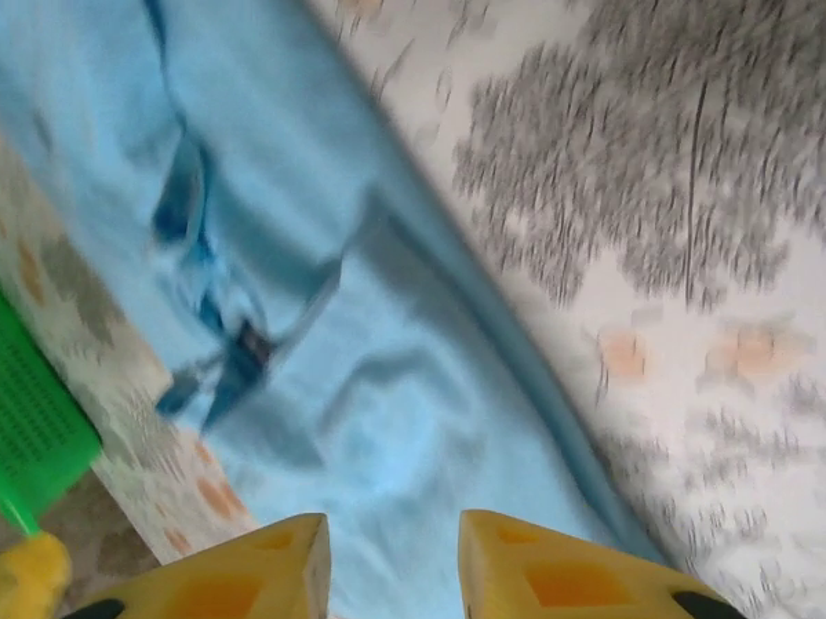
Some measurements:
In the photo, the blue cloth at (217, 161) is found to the left of the gripper.
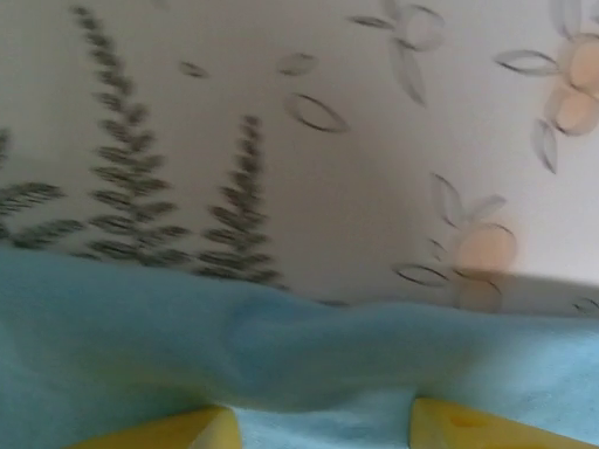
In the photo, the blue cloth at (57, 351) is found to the left of the gripper.
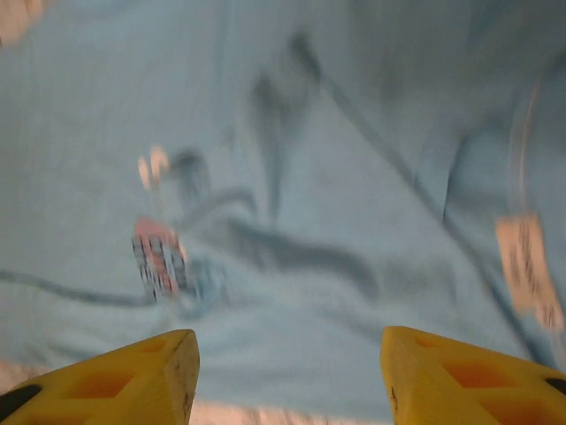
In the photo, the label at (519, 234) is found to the right of the gripper.
